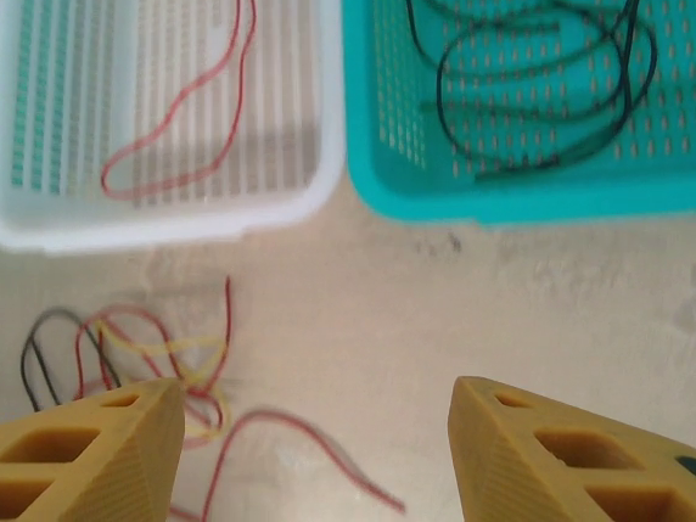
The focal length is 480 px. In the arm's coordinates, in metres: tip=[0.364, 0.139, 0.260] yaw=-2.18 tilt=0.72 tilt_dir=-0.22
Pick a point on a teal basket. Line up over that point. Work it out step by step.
Teal basket: at (409, 174)
Where the gripper would land: (433, 344)
Gap right in the picture ≈ -0.005 m
Gap up in the picture ≈ 0.101 m
Picture right, in the arm's axes = (cos(yaw), sin(yaw)) = (cos(-2.18), sin(-2.18)) = (-0.572, -0.820)
Picture up, in the arm's axes = (-sin(yaw), cos(yaw)) = (0.820, -0.572)
Move = gap right × picture right + gap up × picture up = -0.005 × (-0.572, -0.820) + 0.101 × (0.820, -0.572) = (0.086, -0.054) m
New position = tip + move = (0.364, 0.139) + (0.086, -0.054) = (0.450, 0.085) m
Length of the move = √(0.086² + (-0.054)²) = 0.102 m
Lined up to begin with (within 0.02 m)? 0.102 ≥ 0.02, so no
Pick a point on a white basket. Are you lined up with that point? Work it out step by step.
White basket: at (101, 35)
Where the gripper would land: (433, 344)
Gap right in the picture ≈ -0.272 m
Gap up in the picture ≈ 0.261 m
Picture right, in the arm's axes = (cos(yaw), sin(yaw)) = (cos(-2.18), sin(-2.18)) = (-0.572, -0.820)
Picture up, in the arm's axes = (-sin(yaw), cos(yaw)) = (0.820, -0.572)
Move = gap right × picture right + gap up × picture up = -0.272 × (-0.572, -0.820) + 0.261 × (0.820, -0.572) = (0.370, 0.074) m
New position = tip + move = (0.364, 0.139) + (0.370, 0.074) = (0.734, 0.213) m
Length of the move = √(0.370² + 0.074²) = 0.377 m
Lined up (within 0.02 m)? 0.377 ≥ 0.02, so no
